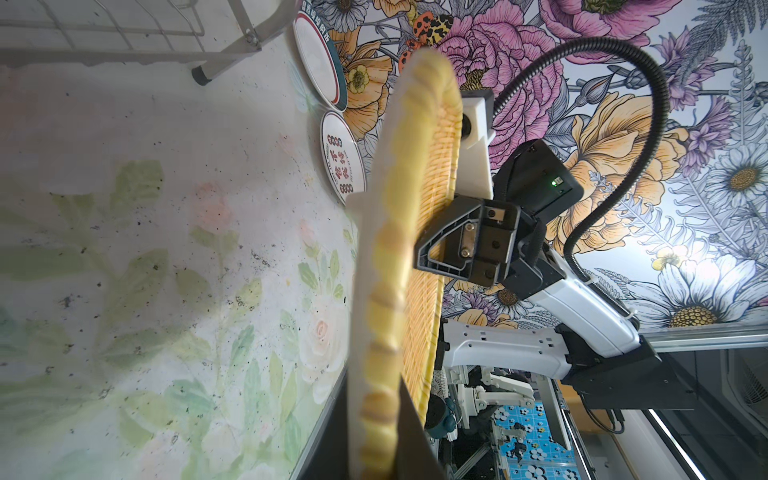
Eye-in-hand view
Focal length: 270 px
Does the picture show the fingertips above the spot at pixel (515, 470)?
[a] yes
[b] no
a
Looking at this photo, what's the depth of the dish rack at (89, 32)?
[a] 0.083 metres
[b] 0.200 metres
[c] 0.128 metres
b
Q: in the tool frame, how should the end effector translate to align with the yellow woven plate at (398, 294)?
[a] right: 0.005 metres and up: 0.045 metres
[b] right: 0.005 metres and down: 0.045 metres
a
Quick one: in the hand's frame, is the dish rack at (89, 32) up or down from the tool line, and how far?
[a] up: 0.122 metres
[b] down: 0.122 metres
a
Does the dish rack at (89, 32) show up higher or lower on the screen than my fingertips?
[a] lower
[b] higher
b
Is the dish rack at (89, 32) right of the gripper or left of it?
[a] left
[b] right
a
